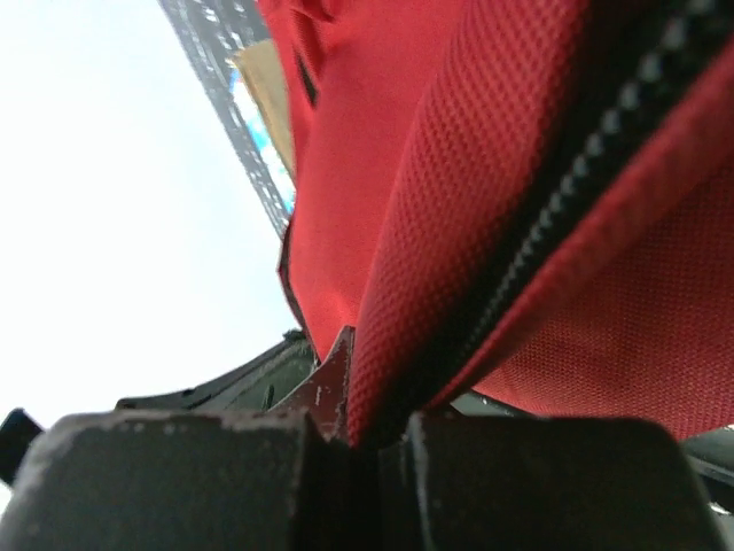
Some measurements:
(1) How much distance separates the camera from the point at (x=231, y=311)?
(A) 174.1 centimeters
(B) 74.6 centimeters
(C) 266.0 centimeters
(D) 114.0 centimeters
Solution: B
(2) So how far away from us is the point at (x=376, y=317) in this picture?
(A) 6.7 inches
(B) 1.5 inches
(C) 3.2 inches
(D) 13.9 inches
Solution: C
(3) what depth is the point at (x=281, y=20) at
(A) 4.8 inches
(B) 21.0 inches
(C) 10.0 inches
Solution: C
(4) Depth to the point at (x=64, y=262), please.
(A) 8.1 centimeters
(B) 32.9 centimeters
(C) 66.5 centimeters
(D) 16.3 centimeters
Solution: C
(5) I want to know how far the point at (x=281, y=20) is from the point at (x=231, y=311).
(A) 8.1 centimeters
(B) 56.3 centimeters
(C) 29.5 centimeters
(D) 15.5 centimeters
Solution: B
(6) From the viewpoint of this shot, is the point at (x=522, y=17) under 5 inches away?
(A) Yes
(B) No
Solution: A
